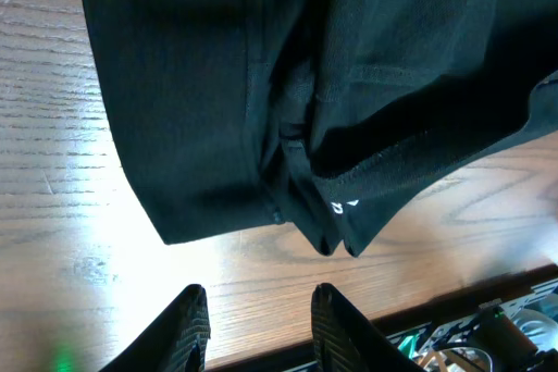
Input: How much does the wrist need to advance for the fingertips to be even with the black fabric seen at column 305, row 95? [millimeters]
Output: 97 mm.
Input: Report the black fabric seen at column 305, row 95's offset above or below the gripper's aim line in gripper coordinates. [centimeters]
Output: Move 3.3 cm up.
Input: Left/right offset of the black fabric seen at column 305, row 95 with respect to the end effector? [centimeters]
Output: 2.1 cm right, roughly.
